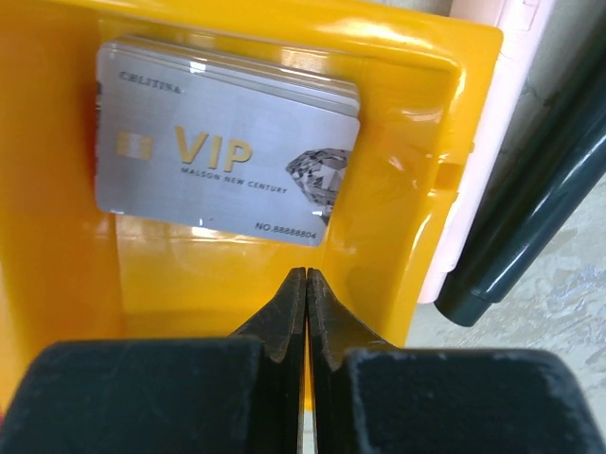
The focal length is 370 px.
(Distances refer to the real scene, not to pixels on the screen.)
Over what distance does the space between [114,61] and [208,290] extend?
0.111 metres

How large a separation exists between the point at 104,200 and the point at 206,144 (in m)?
0.042

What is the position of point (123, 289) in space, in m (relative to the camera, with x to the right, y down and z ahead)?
(-0.090, 0.028, 0.178)

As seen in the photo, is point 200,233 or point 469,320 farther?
point 469,320

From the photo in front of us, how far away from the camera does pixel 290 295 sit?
11.1 cm

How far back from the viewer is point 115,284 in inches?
6.65

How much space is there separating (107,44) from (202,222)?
64mm

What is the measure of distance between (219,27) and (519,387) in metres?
0.078

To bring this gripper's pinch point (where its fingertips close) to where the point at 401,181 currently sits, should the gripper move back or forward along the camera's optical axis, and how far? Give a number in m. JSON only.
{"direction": "back", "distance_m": 0.038}

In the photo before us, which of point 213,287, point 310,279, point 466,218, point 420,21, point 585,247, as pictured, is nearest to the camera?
point 420,21

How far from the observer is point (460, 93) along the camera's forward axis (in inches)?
3.45

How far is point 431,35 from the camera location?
0.081 meters

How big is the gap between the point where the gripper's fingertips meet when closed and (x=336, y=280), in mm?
21

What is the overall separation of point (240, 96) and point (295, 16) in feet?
0.176

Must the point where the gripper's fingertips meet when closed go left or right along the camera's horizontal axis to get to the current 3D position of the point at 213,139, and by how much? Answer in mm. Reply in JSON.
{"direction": "left", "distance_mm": 32}

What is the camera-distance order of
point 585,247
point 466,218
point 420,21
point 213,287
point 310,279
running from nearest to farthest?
point 420,21 < point 310,279 < point 466,218 < point 213,287 < point 585,247

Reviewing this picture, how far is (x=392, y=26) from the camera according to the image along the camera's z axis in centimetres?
7.8

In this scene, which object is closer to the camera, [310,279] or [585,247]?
[310,279]

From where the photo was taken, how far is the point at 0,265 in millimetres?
89

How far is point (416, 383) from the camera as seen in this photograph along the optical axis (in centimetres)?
3.1

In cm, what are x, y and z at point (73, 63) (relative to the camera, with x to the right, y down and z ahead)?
(-7.2, -5.1, 11.2)

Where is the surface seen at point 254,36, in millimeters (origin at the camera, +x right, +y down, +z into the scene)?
(-12, -41, 77)

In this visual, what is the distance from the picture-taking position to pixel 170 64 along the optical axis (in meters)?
0.117

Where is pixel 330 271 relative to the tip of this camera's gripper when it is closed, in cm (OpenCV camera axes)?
(1.1, 0.1, 2.6)

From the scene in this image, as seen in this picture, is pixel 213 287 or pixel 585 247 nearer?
pixel 213 287

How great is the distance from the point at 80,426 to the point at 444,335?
236 millimetres

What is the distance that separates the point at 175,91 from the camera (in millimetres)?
120
